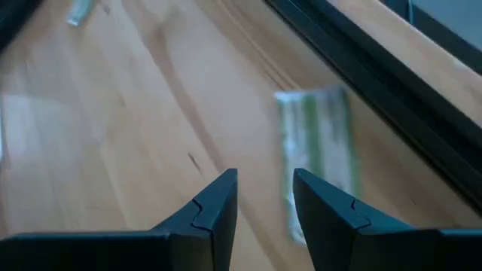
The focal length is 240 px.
Distance and direction, both horizontal and vertical, from the gripper's aim to the rail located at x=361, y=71, in cm? 5.0 cm right, 4.2 cm up
How far forward must the end effector still travel before its fingertips draw even with the rail, in cm? about 3.6 cm
